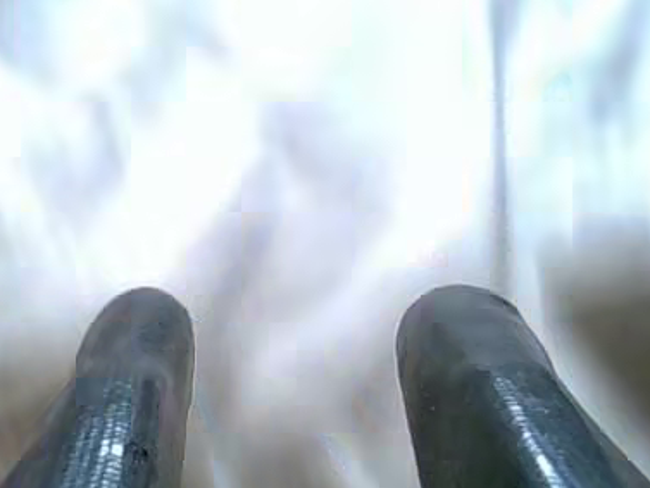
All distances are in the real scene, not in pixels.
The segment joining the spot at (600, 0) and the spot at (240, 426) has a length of 13.0 inches.
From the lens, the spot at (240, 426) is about 11.3 inches away.
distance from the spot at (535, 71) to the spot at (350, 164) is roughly 4.9 inches
